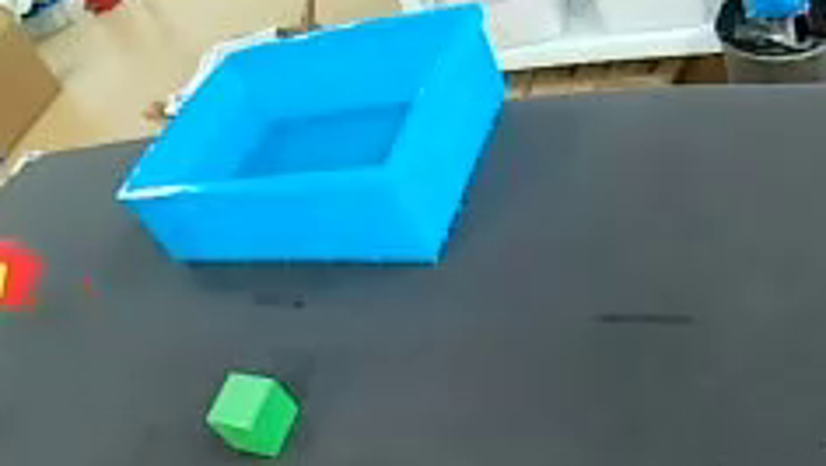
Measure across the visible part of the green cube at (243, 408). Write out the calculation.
Actual size ≈ 4.5 cm
Opposite edges: (214, 394), (293, 434)
Size in pixels = √((293 - 214)² + (434 - 394)²) = 89 px
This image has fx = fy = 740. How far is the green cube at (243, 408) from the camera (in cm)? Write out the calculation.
Depth = focal length · actual size / size in pixels = 740 · 4.5 / 89 = 37.4 cm
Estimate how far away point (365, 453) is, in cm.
34.6
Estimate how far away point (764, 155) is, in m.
0.379
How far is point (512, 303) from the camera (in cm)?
37.7
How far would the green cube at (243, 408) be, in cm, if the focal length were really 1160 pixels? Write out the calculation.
Depth = focal length · actual size / size in pixels = 1160 · 4.5 / 89 = 58.7 cm
